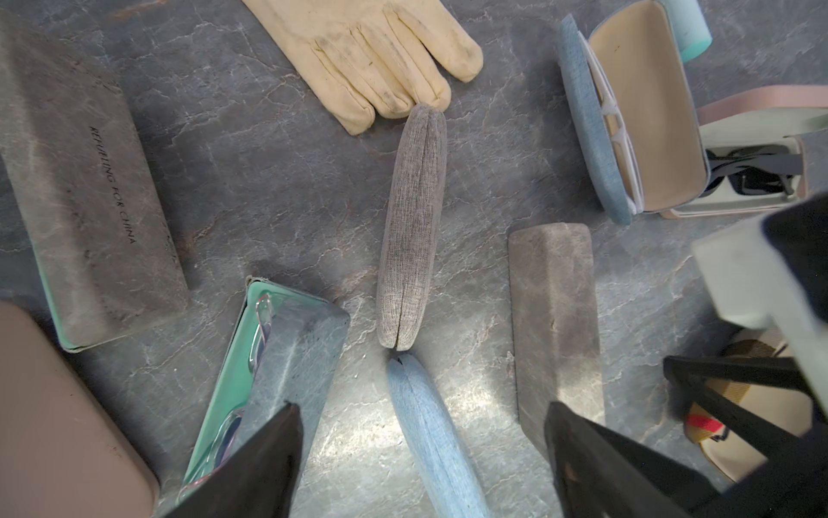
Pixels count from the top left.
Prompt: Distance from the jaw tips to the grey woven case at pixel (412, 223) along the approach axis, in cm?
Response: About 10.9 cm

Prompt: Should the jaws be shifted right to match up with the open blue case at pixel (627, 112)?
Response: Yep

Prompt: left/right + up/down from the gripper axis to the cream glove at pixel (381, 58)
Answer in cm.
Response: Left 2.8 cm, up 11.4 cm

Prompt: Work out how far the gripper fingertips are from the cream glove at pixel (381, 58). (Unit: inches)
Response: About 9.5 in

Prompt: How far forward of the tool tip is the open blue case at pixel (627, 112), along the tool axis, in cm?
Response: About 20.3 cm

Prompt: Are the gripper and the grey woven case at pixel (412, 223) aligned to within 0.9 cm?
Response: Nope

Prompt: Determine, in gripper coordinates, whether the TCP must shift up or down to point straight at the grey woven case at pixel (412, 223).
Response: Up

